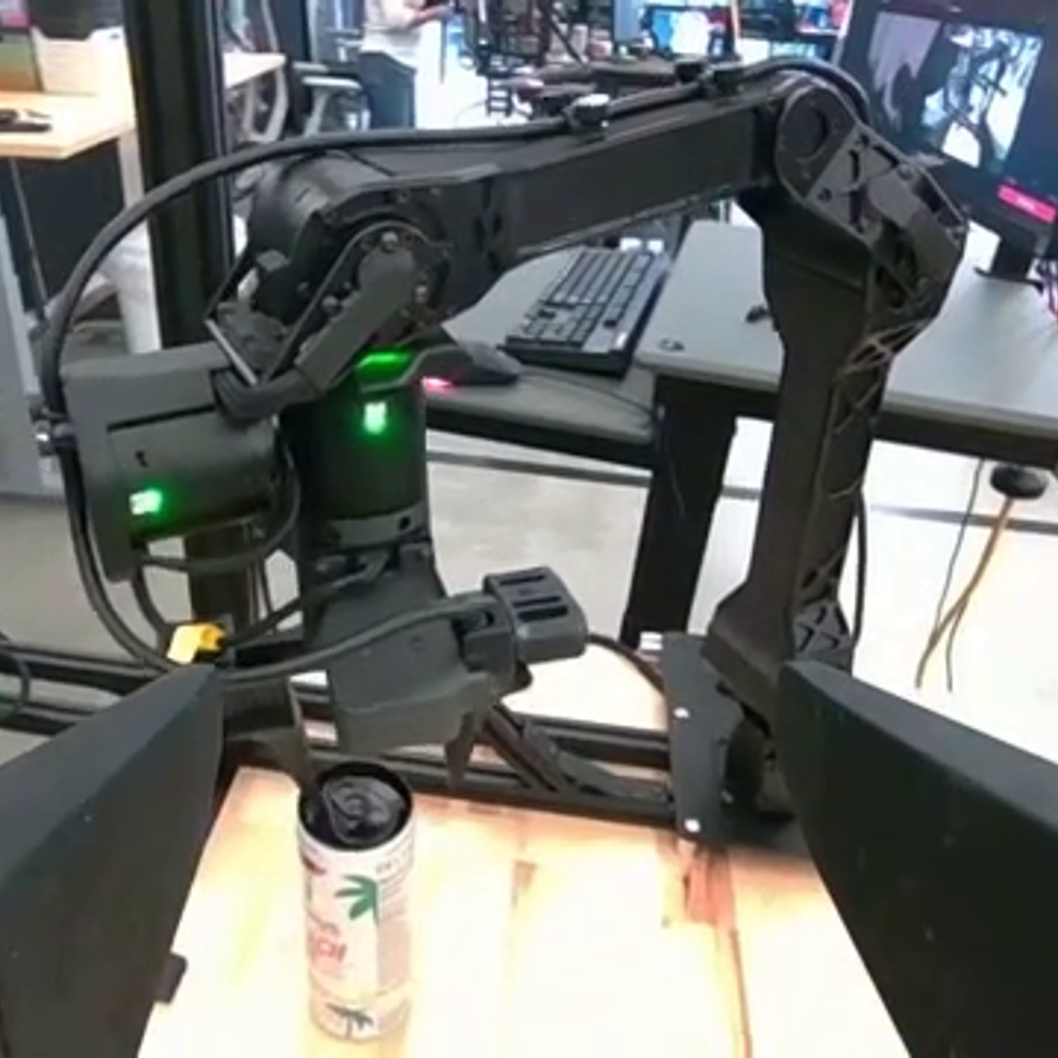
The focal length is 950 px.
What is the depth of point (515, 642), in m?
0.382
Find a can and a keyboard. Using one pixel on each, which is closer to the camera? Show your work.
Can: pixel (357, 806), depth ≈ 45.0 cm
Keyboard: pixel (580, 327), depth ≈ 115.4 cm
Comparison: 45.0 < 115.4
Closer to the camera: can
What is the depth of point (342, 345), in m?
0.311
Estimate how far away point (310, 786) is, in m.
0.436
